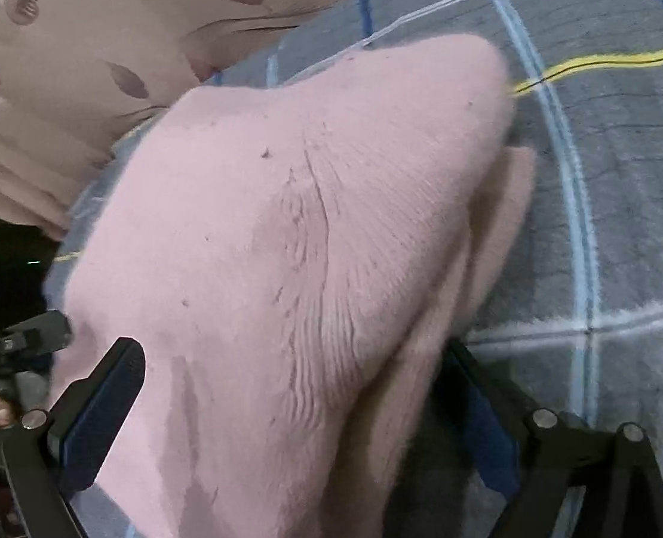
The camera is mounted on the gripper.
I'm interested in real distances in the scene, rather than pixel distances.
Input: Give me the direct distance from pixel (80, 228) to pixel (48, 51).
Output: 37.6 centimetres
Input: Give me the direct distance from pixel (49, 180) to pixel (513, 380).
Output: 100.6 centimetres
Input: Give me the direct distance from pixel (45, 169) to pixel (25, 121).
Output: 19.6 centimetres
